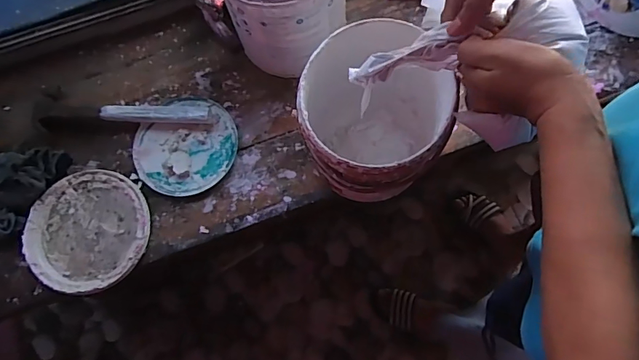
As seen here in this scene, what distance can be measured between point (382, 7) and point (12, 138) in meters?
0.671

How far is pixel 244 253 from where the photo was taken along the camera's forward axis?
1.318m

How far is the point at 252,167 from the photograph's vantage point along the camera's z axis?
65.7 centimetres

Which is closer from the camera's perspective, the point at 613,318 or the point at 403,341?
the point at 613,318

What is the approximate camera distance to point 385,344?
126.0cm

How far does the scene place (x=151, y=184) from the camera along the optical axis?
65.1 centimetres

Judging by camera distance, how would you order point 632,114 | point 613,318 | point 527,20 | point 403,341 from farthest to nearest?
point 403,341
point 527,20
point 632,114
point 613,318

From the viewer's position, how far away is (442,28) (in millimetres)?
406

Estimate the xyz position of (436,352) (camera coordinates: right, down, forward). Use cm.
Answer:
(34.2, 50.4, 124.7)

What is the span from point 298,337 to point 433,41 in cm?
107.1

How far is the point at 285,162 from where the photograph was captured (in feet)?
2.148

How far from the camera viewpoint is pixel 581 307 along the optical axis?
0.298 m

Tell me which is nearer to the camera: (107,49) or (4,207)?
(4,207)

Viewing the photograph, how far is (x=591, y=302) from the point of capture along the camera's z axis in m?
0.295

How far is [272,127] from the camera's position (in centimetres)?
67.3

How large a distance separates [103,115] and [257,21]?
0.979ft

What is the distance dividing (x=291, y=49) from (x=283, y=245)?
814 mm

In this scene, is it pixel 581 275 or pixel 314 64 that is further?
pixel 314 64

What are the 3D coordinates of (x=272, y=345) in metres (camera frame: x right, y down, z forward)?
(-0.140, 0.491, 1.269)

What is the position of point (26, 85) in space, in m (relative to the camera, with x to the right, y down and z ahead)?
(-0.502, -0.162, 0.729)

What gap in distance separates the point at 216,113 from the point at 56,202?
0.279 meters

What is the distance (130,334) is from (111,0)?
3.295ft

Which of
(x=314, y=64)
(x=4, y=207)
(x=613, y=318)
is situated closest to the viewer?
(x=613, y=318)
